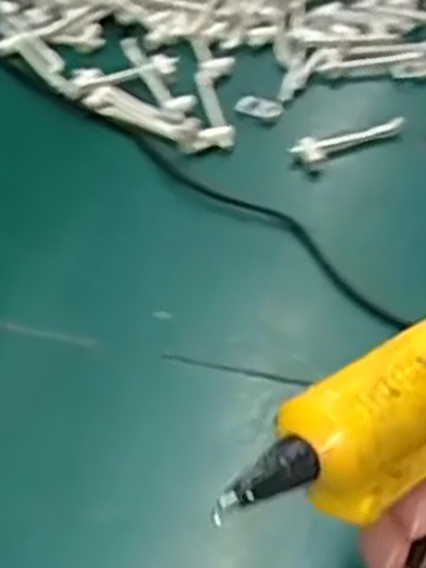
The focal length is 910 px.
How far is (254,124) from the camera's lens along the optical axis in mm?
547

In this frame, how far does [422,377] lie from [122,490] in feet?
0.614

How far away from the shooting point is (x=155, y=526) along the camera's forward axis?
39.0cm

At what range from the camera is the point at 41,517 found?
397 mm

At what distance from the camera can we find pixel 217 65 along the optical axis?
57.0cm

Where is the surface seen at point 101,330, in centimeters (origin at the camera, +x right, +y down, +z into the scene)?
(-5.6, 2.4, 45.6)

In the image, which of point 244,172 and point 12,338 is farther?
point 244,172

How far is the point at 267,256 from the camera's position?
1.584ft

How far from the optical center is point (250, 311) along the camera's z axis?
461 millimetres

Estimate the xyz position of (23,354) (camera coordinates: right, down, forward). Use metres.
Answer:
(-0.092, 0.035, 0.442)

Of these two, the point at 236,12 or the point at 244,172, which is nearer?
the point at 244,172

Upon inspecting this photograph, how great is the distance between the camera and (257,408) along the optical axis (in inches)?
16.69

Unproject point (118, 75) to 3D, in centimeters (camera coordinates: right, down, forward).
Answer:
(-5.7, -12.6, 56.0)

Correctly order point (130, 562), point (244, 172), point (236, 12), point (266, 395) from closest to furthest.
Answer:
point (130, 562)
point (266, 395)
point (244, 172)
point (236, 12)

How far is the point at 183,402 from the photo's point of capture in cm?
42.8

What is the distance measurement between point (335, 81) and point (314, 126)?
0.149 feet

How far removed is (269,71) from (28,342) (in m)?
0.240

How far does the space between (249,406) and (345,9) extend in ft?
0.995

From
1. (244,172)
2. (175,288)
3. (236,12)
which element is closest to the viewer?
(175,288)

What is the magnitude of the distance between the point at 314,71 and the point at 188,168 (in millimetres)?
111

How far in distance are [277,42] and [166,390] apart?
10.52 inches

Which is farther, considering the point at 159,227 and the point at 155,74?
the point at 155,74

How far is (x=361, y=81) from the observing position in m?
0.572
